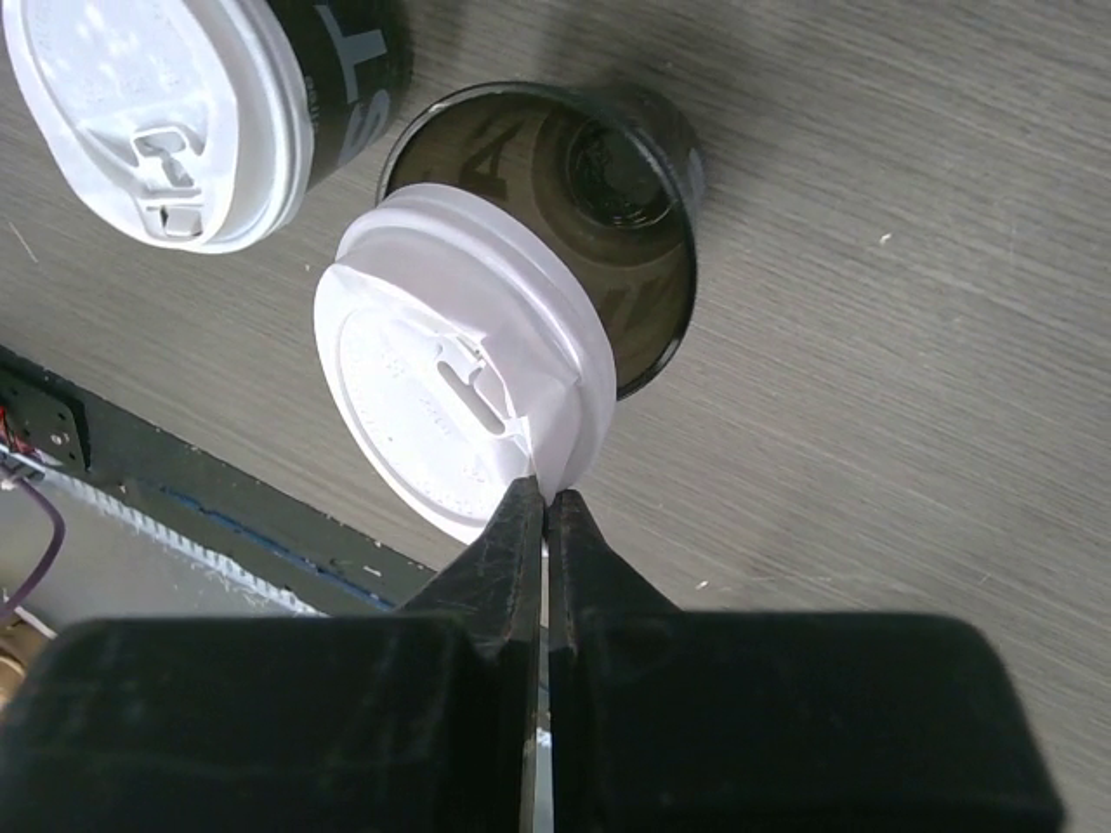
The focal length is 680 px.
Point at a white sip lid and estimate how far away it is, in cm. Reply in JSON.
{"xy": [455, 403], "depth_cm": 14.5}
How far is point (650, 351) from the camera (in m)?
0.187
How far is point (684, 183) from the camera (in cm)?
17.7
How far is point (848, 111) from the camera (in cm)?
21.2
